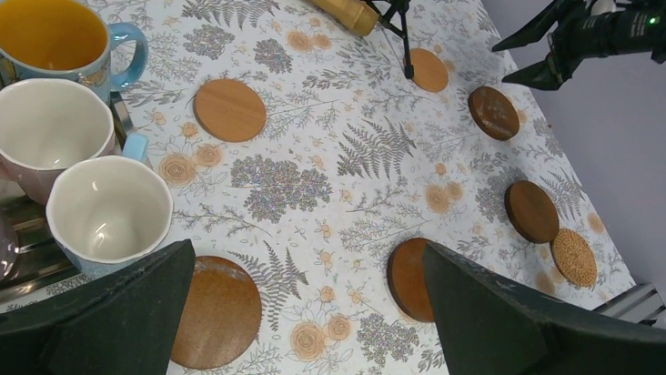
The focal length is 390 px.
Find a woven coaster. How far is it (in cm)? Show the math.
Pixel: (571, 250)
Edge pixels: (560, 229), (588, 285)
Span in the image = sqrt((588 - 560)^2 + (285 - 229)^2) = 63 px
True span: about 10.0 cm
Distance = focal length * true span / span in the image = 390 * 10.0 / 63 = 61.9 cm
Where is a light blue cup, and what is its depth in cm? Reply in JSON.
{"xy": [51, 39], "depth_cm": 35.7}
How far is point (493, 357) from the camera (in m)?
0.092
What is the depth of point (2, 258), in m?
0.312
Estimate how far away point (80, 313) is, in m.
0.078
